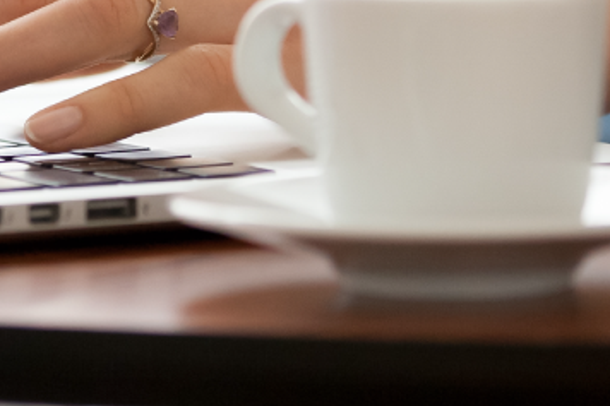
Input: What depth would a depth sensor at the camera report for the white coffee mug (mm)? Format: JSON
Output: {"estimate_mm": 604}
Input: What's the distance from my viewpoint to the white saucer (mm)? Format: JSON
Output: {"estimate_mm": 587}
Input: The white coffee mug at (441, 89) and the white saucer at (456, 247): distance (mm)? Format: JSON
Output: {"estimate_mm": 37}
